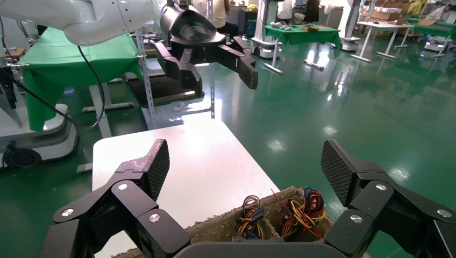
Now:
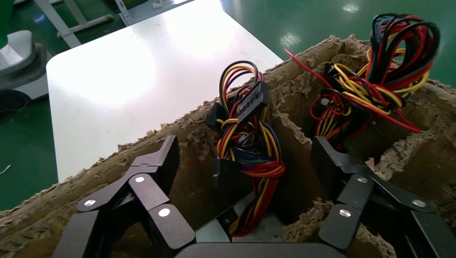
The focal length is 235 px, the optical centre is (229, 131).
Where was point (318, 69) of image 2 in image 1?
[285, 200]
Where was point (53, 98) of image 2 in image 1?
[94, 172]
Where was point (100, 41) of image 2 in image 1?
[137, 135]
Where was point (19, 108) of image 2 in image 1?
[26, 166]
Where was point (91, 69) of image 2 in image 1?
[127, 155]
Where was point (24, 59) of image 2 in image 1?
[55, 127]
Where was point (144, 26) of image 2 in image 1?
[172, 131]
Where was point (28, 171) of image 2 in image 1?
[11, 229]
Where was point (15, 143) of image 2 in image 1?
[8, 198]
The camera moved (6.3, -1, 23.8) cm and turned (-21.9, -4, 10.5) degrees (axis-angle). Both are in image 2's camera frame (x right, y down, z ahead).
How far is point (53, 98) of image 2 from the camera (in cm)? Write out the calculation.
Match in image 1: (94, 172)
Lens distortion: small
Corrected for the turn = (94, 172) rotated by (21.9, 4, -10.5) degrees = (118, 103)
Parallax in x = 118 - 53 = 65 px
Pixels from centre = 118 - 229 = -111 px
Depth = (focal length * move right - pixels from centre * move ahead) / parallax = (235 * 6.3 - (-111) * 23.8) / 65 = (1480.5 - (-2641.8)) / 65 = 4122.3 / 65 = 63.4 cm
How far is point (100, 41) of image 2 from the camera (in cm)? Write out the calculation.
Match in image 1: (137, 135)
Lens distortion: small
Corrected for the turn = (137, 135) rotated by (21.9, 4, -10.5) degrees = (145, 59)
Parallax in x = 145 - 100 = 45 px
Pixels from centre = 145 - 229 = -84 px
Depth = (focal length * move right - pixels from centre * move ahead) / parallax = (235 * 6.3 - (-84) * 23.8) / 45 = (1480.5 - (-1999.2)) / 45 = 3479.7 / 45 = 77.3 cm
